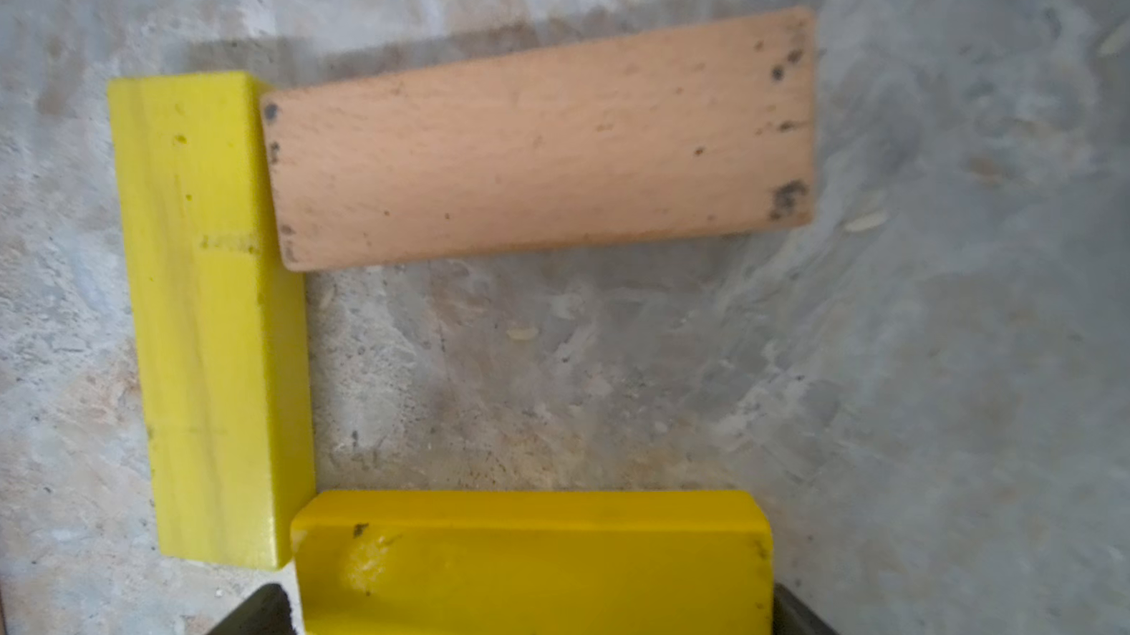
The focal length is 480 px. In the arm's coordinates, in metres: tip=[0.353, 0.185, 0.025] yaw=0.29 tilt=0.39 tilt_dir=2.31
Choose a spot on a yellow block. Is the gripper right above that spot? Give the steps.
Yellow block: at (614, 585)
Going straight down, the gripper lands at: (517, 605)
Offset right in the picture ~ 0.018 m
Offset up in the picture ~ 0.010 m
Picture right, in the arm's axes = (cos(yaw), sin(yaw)) = (cos(0.29), sin(0.29)) = (0.958, 0.286)
Picture up, in the arm's axes = (-sin(yaw), cos(yaw)) = (-0.286, 0.958)
Move = offset right * picture right + offset up * picture up = 0.018 * (0.958, 0.286) + 0.010 * (-0.286, 0.958) = (0.014, 0.015) m
Target = tip + move = (0.353, 0.185) + (0.014, 0.015) = (0.367, 0.200) m
Length of the move = sqrt(0.014**2 + 0.015**2) = 0.021 m
Lined up (within 0.02 m)? 0.021 >= 0.02, so no
